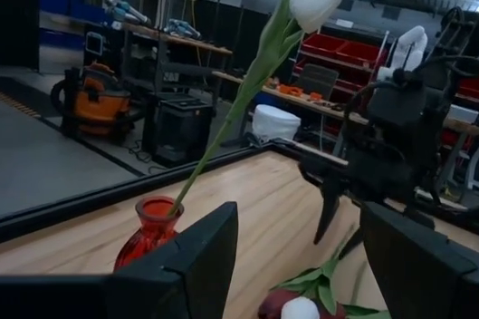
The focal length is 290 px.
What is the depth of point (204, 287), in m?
0.07
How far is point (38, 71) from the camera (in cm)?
388.3
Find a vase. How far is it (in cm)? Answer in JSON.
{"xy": [156, 232], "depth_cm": 23.3}
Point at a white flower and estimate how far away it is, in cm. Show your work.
Position in the image: (298, 306)
Edges: (282, 311), (318, 311)
Apparent span = 318 - 282 = 36 px
Real span ≈ 3.4 cm
Distance = focal length · real span / apparent span = 290 · 3.4 / 36 = 27.4 cm
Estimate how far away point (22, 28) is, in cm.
361.7
